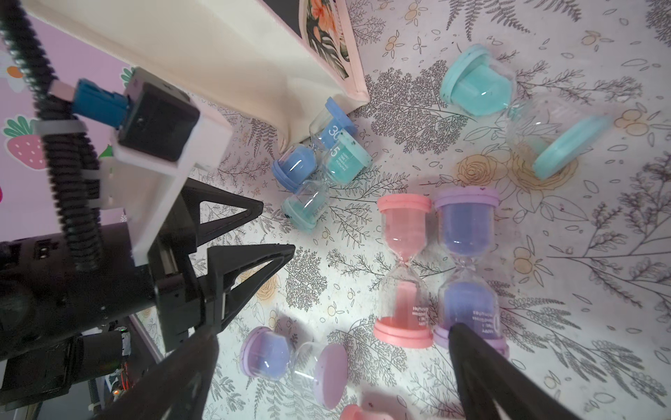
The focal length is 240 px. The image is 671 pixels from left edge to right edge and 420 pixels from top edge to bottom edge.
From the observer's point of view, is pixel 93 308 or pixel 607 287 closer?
pixel 93 308

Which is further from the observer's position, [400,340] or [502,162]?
[502,162]

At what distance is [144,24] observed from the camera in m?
0.173

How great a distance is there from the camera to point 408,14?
265mm

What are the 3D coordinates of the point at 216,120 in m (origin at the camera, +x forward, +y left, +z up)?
(0.123, 0.060, 0.041)

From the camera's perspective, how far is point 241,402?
0.899 feet

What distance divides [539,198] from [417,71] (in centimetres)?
15.7

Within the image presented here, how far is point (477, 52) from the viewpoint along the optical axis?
176mm

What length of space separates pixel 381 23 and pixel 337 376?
35.4 centimetres

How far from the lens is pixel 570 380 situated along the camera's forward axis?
14.7cm

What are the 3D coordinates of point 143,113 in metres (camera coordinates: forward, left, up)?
(0.104, 0.083, 0.038)

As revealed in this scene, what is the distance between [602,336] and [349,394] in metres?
0.186

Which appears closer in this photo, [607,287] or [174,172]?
[174,172]

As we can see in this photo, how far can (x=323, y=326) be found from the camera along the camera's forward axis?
0.240m

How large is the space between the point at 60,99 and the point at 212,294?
113mm

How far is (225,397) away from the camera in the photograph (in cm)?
28.8

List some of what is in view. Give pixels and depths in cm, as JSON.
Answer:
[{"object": "pink hourglass", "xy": [402, 268], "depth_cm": 18.8}, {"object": "lavender hourglass", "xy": [293, 363], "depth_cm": 21.5}, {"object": "purple hourglass", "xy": [467, 261], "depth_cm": 16.7}]

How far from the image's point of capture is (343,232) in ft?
0.821
